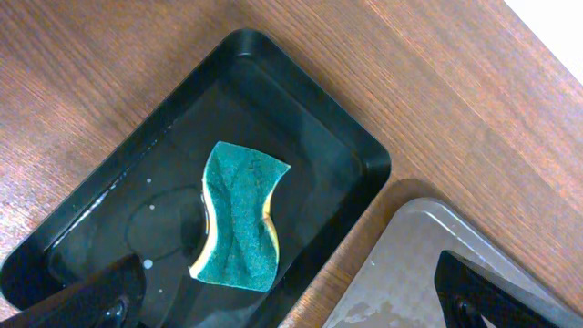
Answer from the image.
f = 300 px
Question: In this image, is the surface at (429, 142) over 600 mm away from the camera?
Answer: Nope.

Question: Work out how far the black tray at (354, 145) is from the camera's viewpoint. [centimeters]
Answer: 30.0 cm.

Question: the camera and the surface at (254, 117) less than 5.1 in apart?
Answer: Nope.

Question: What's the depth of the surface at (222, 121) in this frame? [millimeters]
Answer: 280 mm.

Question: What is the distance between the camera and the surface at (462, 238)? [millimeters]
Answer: 329 mm.

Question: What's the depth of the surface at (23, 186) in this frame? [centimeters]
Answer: 24.1 cm.

